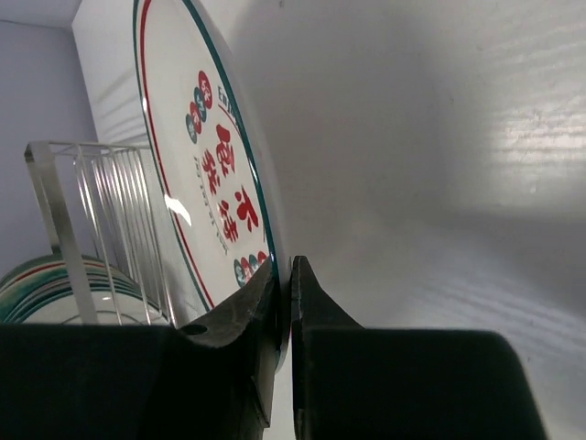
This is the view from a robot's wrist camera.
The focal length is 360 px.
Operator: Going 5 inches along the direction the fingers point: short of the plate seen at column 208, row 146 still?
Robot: No.
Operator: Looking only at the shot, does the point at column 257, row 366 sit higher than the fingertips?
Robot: No.
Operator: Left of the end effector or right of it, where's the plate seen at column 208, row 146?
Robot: left
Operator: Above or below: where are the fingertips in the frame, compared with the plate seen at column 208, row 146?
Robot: Below.
